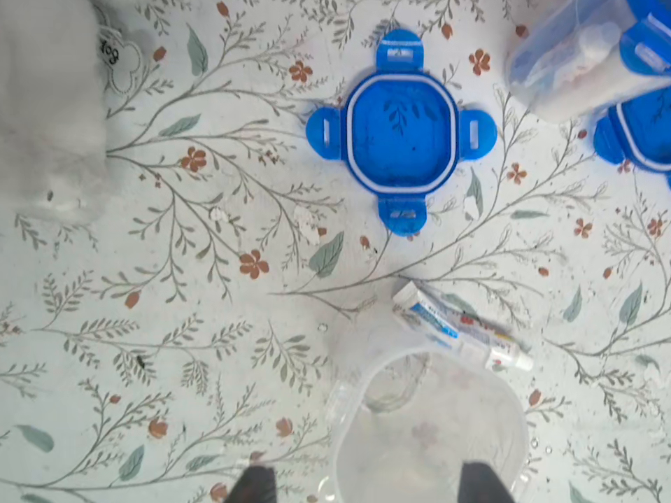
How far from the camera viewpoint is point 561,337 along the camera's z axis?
1.063 feet

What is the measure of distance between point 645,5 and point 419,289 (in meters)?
0.197

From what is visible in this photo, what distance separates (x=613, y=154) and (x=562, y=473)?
216 mm

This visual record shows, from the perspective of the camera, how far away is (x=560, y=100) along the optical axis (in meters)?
0.275

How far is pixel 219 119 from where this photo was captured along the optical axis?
0.315m

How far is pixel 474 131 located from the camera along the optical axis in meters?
0.310

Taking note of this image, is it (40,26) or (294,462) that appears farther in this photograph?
(294,462)

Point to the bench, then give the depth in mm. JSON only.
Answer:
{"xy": [31, 353], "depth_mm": 322}

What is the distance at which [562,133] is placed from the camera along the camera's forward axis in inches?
12.50

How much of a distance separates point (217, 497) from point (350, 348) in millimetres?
125

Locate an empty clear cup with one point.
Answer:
(431,457)

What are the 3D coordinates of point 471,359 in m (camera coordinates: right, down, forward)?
(0.091, 0.067, 0.308)

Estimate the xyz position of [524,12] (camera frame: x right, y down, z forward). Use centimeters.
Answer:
(13.4, -15.9, 31.2)

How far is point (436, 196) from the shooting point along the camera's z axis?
31.8 centimetres

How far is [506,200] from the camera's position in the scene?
319 mm

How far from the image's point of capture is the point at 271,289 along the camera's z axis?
1.051 feet

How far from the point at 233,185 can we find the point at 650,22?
24.6 centimetres

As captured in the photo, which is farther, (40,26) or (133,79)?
(133,79)
